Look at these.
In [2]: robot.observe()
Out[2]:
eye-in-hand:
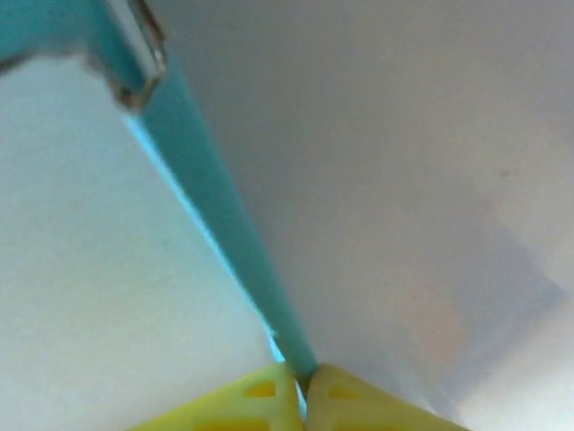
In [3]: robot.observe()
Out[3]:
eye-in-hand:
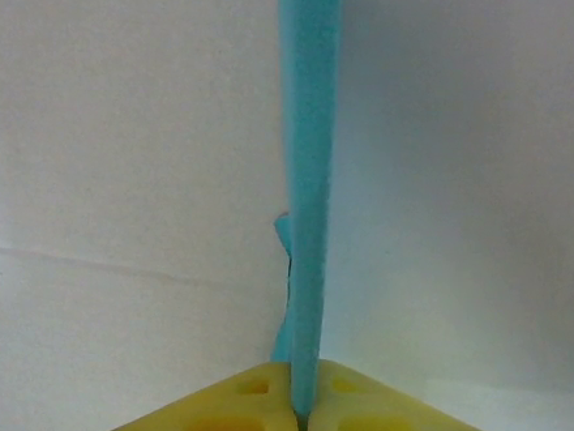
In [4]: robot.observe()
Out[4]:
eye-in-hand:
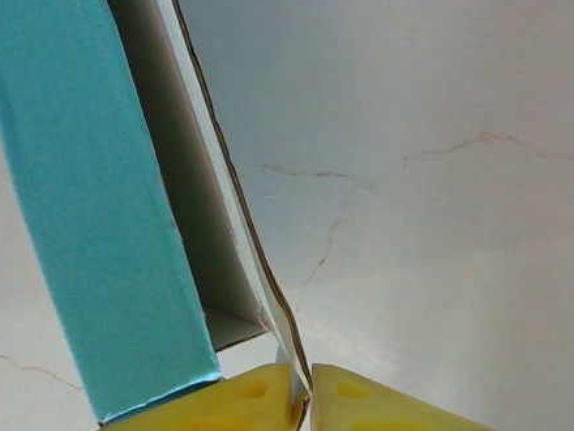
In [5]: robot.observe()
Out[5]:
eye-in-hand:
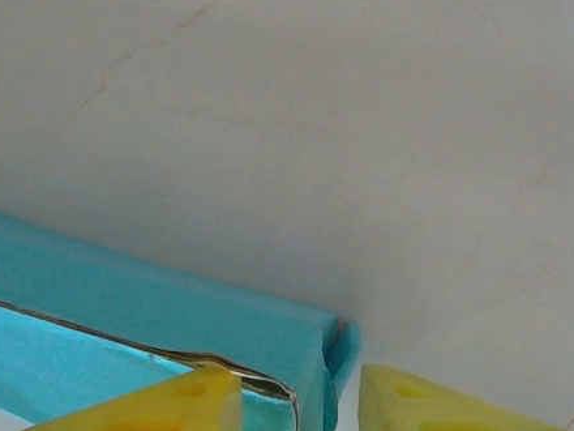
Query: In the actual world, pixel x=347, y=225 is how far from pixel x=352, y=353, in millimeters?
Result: 57
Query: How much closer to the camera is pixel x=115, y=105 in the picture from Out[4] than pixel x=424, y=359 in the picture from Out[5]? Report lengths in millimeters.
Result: 132
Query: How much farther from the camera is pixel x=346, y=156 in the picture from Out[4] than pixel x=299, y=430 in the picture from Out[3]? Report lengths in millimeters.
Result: 123
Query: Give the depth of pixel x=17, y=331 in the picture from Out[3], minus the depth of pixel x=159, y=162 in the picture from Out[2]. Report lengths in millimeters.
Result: 45
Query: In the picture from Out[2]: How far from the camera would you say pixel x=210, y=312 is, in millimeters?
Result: 114
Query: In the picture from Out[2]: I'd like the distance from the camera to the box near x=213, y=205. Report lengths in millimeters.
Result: 86
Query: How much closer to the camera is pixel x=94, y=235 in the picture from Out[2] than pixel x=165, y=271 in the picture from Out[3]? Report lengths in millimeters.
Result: 22
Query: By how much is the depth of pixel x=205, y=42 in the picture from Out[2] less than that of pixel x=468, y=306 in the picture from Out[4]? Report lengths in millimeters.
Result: 124
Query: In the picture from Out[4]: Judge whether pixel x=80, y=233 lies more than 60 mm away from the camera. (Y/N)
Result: Y.
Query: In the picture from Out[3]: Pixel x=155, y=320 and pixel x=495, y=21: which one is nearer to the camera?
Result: pixel x=495, y=21
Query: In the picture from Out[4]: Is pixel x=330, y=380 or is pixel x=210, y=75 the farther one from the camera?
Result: pixel x=210, y=75
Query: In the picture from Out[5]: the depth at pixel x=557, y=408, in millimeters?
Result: 218
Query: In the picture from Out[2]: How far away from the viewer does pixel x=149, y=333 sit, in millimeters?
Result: 113
